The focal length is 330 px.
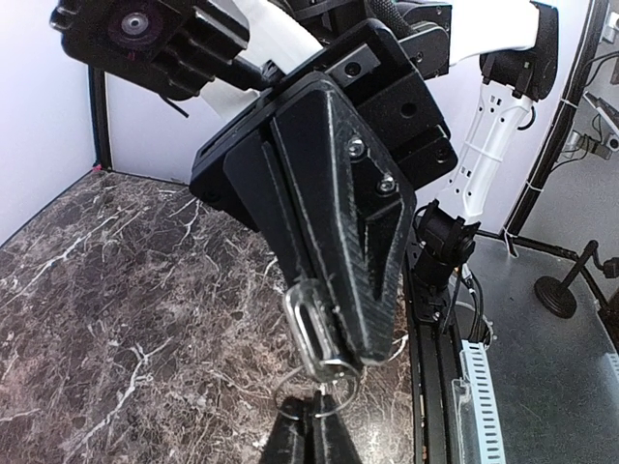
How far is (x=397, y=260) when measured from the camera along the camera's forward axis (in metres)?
0.104

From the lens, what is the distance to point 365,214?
0.400 feet

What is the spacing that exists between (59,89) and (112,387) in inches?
23.62

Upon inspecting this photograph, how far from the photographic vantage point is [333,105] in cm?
9.3

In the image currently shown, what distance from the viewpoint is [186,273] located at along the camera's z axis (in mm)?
476

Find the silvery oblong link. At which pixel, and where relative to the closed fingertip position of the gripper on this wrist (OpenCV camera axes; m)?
[308, 329], offset (-0.001, -0.031, -0.015)

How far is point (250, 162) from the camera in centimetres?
10.6

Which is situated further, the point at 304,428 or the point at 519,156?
the point at 519,156

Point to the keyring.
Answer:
[314,391]

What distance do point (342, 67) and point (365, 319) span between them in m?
0.085

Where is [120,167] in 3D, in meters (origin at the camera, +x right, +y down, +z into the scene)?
(-0.473, -0.172, 0.766)

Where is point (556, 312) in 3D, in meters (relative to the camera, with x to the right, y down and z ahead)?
(0.497, 0.154, 0.503)

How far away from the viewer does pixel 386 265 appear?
99mm

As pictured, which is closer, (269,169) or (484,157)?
(269,169)

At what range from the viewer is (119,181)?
0.650 m

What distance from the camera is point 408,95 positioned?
10.9 centimetres

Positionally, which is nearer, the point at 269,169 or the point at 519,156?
the point at 269,169

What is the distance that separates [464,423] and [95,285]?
538mm
